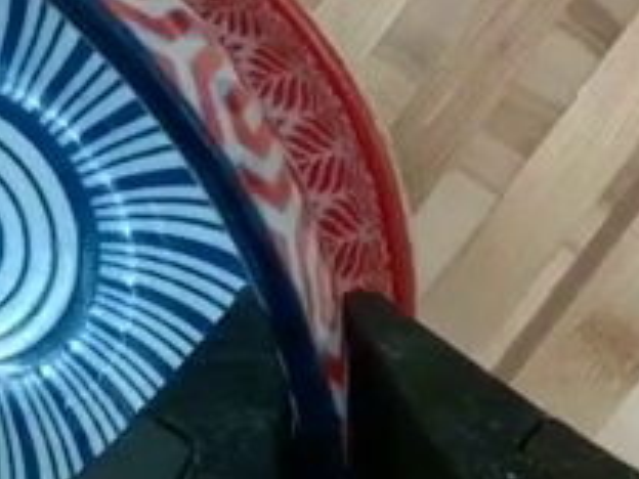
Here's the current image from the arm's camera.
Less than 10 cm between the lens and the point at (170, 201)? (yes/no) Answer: No
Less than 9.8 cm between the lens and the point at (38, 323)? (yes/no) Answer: No
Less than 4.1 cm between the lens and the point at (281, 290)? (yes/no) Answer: No
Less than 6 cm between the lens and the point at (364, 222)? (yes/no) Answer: No
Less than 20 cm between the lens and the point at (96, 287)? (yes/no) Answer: Yes
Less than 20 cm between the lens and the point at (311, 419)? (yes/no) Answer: Yes
